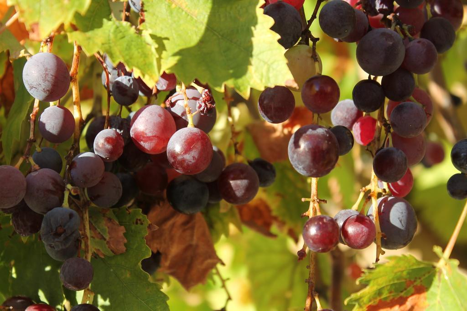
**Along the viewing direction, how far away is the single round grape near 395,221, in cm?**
23.2 centimetres

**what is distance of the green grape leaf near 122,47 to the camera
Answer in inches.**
8.8 inches

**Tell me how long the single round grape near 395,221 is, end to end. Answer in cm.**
1.6 centimetres

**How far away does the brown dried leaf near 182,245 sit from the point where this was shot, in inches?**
11.1 inches

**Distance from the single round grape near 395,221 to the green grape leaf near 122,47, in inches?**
3.8 inches

